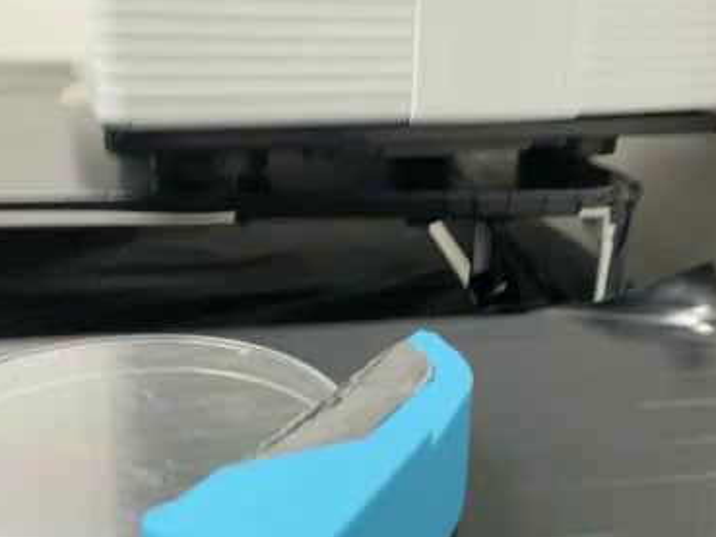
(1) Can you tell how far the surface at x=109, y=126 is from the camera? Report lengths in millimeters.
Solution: 317
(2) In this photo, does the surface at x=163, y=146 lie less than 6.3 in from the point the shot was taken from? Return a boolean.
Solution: false
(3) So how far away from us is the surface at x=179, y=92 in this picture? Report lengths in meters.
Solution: 0.307
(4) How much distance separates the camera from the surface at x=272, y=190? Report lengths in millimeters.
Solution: 375
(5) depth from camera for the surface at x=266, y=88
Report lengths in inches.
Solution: 12.3
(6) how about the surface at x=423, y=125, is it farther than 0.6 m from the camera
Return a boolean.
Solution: false
